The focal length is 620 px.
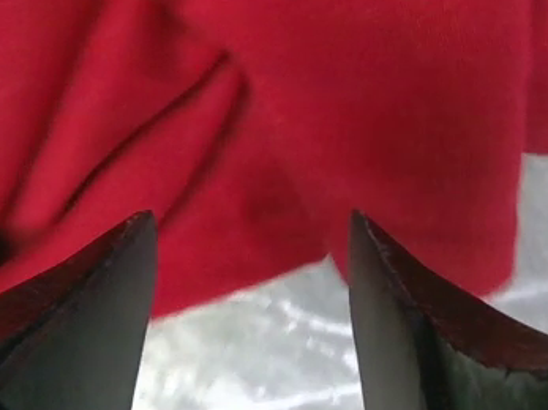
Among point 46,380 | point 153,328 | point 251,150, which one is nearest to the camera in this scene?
point 46,380

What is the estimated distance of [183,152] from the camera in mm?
176

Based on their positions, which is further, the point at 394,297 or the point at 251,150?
the point at 251,150

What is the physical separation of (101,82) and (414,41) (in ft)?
0.271

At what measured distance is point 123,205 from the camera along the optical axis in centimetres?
18.5

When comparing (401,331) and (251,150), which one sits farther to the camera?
(251,150)

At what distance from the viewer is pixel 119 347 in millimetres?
116

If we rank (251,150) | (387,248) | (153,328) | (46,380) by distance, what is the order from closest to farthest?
(46,380) → (387,248) → (251,150) → (153,328)

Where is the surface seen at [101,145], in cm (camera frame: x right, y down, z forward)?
(-4.9, -1.7, 17.6)

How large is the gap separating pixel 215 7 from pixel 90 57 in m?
0.037

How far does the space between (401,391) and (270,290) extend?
0.392ft

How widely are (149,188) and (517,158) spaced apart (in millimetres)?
104

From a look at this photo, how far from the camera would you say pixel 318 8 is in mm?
149

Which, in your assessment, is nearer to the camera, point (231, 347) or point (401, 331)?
point (401, 331)

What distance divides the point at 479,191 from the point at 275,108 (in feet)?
0.202

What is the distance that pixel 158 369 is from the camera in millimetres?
222

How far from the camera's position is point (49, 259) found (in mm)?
196

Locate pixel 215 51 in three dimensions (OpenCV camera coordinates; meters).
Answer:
(-0.016, -0.041, 0.162)

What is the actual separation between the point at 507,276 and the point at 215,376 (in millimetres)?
104

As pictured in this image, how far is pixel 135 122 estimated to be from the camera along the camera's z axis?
0.173m

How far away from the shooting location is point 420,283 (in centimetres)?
10.0

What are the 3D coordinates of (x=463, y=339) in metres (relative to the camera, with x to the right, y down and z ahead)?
(0.023, 0.016, 0.076)

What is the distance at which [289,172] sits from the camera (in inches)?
7.01
